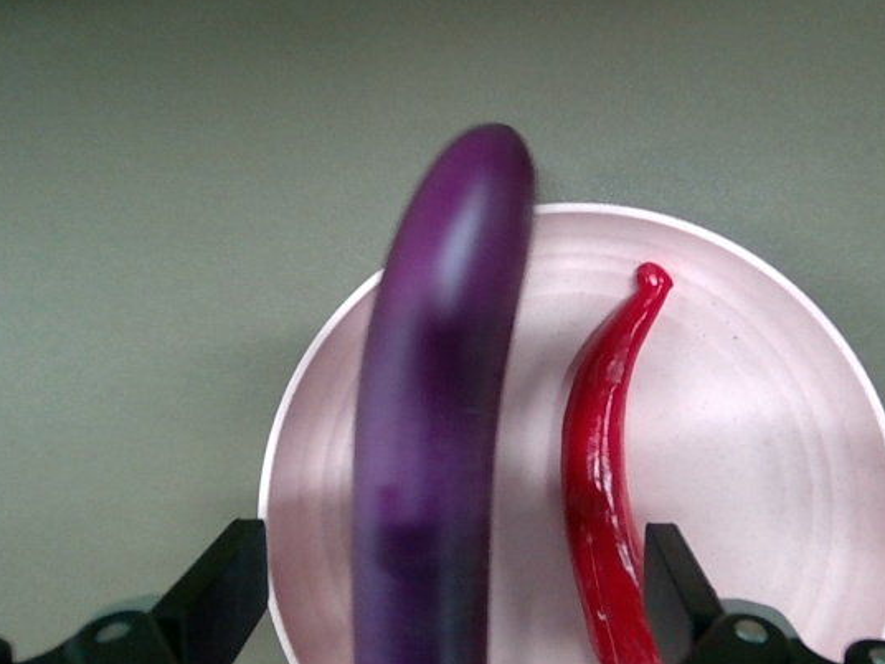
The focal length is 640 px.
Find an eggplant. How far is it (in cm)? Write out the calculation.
Location: (451, 281)
Opposite edges: (359, 396), (497, 410)
Size in pixels = sqrt((497 - 359)^2 + (410 - 396)^2) = 139 px
True size: about 4.2 cm
Depth = focal length * true size / size in pixels = 640 * 4.2 / 139 = 19.3 cm
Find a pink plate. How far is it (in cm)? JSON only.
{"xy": [760, 441], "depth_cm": 21.5}
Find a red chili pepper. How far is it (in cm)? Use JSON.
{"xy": [601, 529], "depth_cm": 20.8}
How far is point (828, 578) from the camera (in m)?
0.21
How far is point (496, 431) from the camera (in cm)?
20.3
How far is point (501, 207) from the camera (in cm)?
20.1
